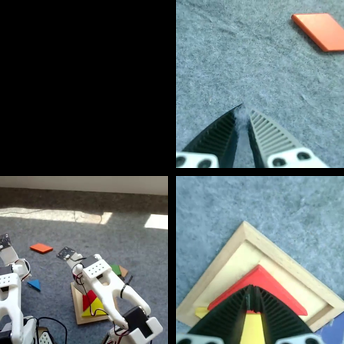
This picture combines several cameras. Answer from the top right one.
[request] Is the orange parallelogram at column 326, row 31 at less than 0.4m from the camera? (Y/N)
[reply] Y
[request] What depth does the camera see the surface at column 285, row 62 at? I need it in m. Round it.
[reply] 0.16m
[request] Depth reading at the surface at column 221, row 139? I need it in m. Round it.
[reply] 0.09m
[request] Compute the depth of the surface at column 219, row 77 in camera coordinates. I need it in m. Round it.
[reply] 0.16m
